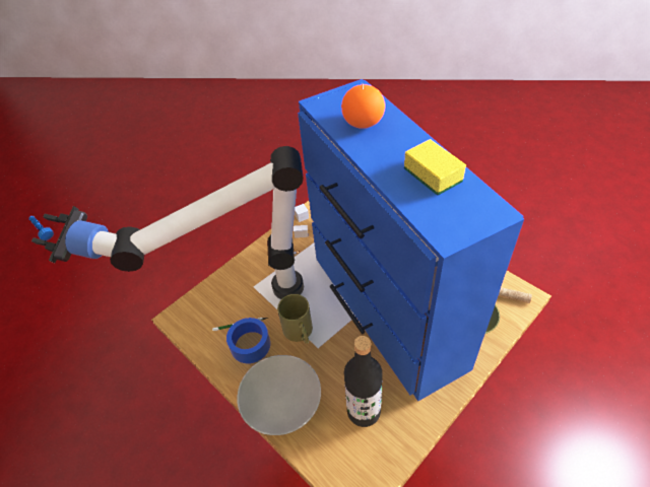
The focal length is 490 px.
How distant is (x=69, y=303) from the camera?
238.4 centimetres

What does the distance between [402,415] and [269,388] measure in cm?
31.2

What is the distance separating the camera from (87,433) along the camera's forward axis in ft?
6.412

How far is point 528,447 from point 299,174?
56.67 inches

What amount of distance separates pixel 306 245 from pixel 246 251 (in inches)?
6.97

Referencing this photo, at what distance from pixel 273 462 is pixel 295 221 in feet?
3.087

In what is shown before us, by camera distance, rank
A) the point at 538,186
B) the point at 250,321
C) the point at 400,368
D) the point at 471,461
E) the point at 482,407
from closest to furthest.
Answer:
the point at 400,368
the point at 250,321
the point at 471,461
the point at 482,407
the point at 538,186

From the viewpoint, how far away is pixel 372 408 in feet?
3.349

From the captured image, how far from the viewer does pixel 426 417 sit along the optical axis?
109.4 centimetres

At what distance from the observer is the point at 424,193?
82.9 cm

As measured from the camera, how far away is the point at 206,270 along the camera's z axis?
2464 millimetres

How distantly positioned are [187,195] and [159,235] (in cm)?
188.8

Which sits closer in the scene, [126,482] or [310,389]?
[310,389]

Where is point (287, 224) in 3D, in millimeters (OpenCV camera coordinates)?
(-85, -43, 1133)

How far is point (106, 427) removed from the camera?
1966 mm

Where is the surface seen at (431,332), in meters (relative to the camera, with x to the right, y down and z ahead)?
(0.192, 0.161, 0.894)

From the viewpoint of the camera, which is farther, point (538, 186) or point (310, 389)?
point (538, 186)

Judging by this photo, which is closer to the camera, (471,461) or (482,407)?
(471,461)

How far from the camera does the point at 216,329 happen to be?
1273 mm

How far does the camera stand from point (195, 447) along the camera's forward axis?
188.9cm

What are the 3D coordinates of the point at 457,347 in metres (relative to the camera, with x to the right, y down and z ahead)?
(0.271, 0.213, 1.011)

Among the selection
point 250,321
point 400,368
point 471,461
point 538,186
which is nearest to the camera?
point 400,368

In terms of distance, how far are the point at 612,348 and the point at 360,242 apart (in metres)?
1.587
